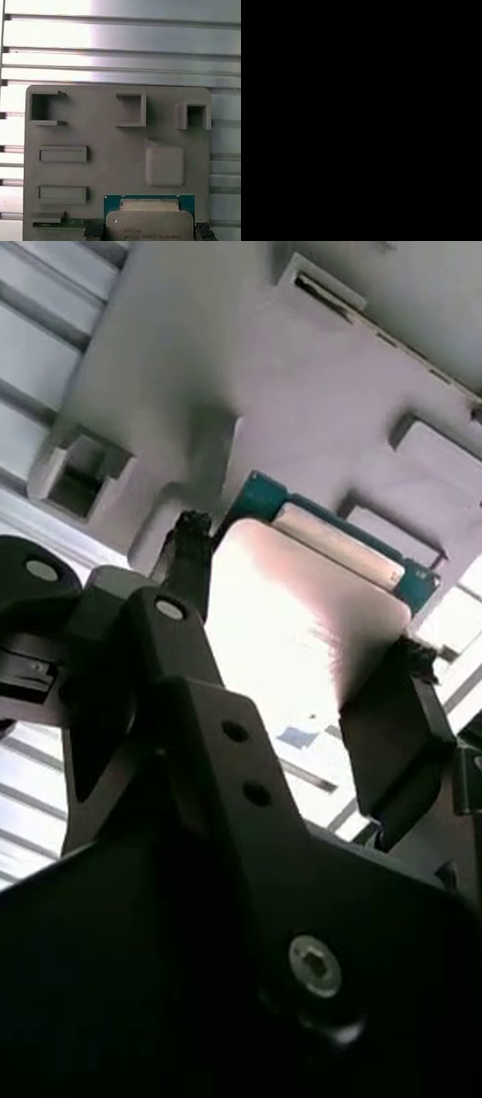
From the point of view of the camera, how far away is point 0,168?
1.253 feet

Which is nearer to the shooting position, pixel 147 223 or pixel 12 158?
pixel 147 223

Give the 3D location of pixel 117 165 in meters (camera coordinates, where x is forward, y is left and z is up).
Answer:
(0.371, 0.003, -0.053)

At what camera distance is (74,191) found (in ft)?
1.185

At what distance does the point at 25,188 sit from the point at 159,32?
245 millimetres

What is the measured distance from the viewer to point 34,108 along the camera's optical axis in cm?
34.5

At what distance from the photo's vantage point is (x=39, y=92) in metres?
0.337

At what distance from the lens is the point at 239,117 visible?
375 millimetres

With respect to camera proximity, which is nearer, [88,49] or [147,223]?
[147,223]

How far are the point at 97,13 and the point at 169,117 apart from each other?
153 millimetres

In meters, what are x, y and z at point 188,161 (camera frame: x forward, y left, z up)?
(0.370, -0.080, -0.048)

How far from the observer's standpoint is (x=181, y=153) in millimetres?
232

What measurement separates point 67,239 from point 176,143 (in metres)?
0.170

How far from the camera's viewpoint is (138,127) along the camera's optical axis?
371 mm

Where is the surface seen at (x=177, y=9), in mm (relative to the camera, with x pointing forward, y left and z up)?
(377, -69, 134)

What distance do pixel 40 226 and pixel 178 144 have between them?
18.0cm

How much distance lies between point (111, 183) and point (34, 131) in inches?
4.31

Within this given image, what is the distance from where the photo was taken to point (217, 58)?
0.376 m

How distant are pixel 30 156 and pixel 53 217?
0.248 feet

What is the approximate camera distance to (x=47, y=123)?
13.19 inches

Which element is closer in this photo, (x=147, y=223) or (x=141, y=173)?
(x=147, y=223)
